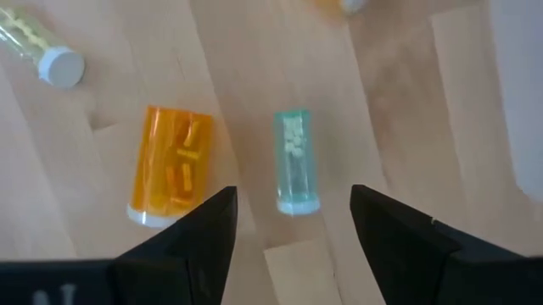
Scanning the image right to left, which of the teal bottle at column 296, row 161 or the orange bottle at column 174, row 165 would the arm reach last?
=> The orange bottle
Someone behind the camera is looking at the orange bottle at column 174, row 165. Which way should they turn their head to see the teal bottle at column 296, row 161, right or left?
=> Right
